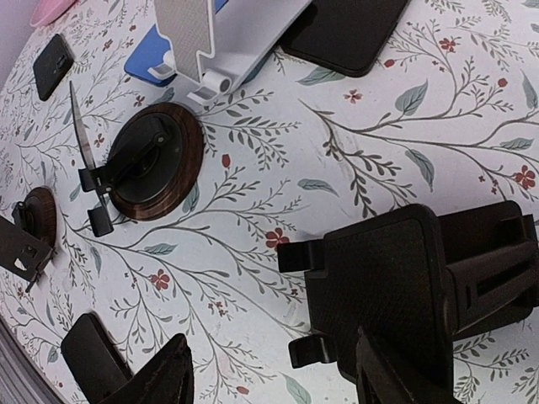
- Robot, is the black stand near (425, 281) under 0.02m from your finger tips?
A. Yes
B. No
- B
